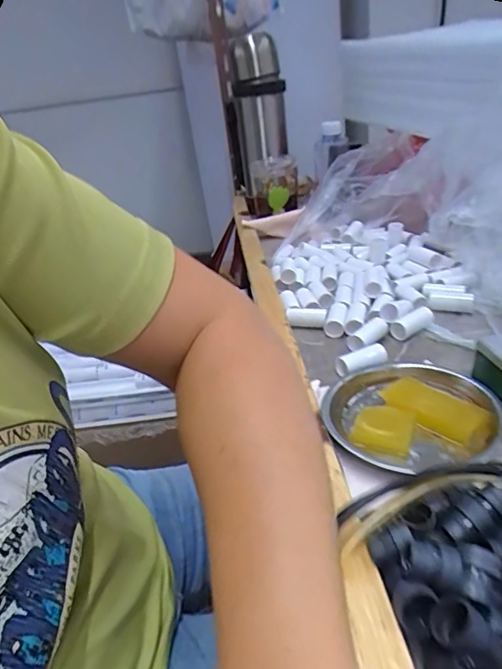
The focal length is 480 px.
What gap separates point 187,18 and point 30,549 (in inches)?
40.61

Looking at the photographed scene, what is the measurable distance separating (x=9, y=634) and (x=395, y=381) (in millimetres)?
320

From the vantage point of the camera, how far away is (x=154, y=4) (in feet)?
3.020

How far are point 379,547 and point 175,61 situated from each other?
1677 millimetres

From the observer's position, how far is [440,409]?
1.206 feet

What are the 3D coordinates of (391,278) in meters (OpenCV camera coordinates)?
(0.173, -0.069, 0.588)

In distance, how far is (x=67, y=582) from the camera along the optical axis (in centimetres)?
24.9

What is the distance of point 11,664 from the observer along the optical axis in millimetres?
199

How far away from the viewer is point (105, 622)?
287 mm

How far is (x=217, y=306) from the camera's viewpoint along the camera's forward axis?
270mm

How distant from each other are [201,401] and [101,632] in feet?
0.520

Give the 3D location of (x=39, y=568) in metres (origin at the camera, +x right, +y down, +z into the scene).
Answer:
(-0.101, 0.113, 0.229)

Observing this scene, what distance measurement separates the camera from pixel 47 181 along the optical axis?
231 mm

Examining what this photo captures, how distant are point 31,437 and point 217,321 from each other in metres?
0.110

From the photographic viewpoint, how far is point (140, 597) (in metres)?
0.319

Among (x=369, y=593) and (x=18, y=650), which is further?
(x=369, y=593)

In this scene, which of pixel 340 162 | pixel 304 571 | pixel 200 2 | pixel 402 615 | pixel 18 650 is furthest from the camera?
pixel 200 2

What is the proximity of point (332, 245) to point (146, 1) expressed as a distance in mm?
639

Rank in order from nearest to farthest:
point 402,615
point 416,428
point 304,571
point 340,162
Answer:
point 304,571, point 402,615, point 416,428, point 340,162

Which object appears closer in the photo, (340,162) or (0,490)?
(0,490)

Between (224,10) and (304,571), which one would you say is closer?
(304,571)

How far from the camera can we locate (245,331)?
0.859 ft

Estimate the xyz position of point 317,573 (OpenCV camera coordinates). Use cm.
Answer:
(2.5, 8.9, 17.7)
